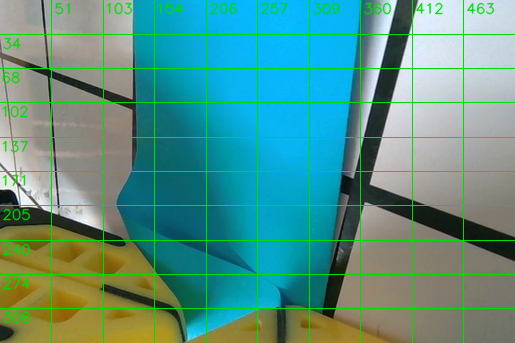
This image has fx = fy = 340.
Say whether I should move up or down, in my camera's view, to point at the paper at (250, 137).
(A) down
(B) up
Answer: B
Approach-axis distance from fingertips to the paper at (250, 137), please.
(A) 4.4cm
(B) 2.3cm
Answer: B
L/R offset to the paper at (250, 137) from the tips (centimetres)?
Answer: 0.9cm to the left.
